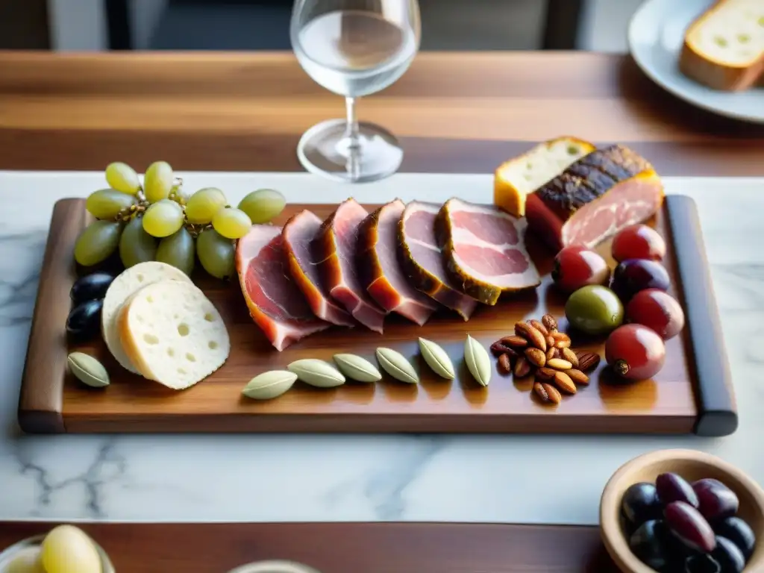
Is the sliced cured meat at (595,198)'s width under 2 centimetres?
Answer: No.
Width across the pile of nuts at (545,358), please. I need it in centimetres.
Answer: About 4.8 centimetres.
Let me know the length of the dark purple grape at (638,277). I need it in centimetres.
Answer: About 3.0 centimetres.
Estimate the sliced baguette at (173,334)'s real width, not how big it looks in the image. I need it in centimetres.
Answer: About 5.5 centimetres.
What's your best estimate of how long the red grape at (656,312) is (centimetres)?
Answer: About 3.0 centimetres.
